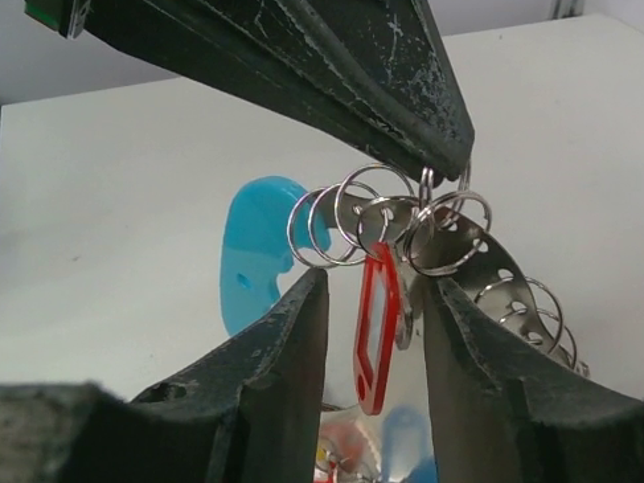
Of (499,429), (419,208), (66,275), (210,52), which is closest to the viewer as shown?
(499,429)

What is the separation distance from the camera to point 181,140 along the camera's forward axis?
1.572ft

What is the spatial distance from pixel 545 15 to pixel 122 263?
2.172ft

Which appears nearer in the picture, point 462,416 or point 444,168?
point 462,416

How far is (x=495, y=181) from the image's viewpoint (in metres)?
0.43

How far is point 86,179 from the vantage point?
17.47 inches

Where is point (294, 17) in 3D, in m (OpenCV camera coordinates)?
(-0.005, -0.038, 0.095)

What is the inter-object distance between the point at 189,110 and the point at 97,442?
20.01 inches

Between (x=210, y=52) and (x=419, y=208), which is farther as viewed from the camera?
(x=419, y=208)

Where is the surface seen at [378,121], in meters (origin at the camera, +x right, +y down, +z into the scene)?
(0.011, -0.023, 0.109)

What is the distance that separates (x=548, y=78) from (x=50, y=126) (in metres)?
0.47

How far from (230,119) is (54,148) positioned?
141 mm

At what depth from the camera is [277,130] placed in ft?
1.60

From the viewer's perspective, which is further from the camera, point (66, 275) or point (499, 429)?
point (66, 275)

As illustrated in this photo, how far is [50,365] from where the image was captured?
321 millimetres

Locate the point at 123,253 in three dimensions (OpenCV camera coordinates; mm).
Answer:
(-127, 7, 384)

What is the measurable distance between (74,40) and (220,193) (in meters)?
0.27

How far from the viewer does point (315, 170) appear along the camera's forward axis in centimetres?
44.7

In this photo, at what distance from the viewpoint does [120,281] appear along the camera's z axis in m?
0.36

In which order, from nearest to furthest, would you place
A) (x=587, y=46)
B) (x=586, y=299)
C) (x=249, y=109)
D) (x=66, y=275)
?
(x=586, y=299) < (x=66, y=275) < (x=249, y=109) < (x=587, y=46)

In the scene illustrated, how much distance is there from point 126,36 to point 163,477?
3.70 inches

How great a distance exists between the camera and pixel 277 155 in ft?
1.52

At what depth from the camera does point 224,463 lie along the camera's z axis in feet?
0.17
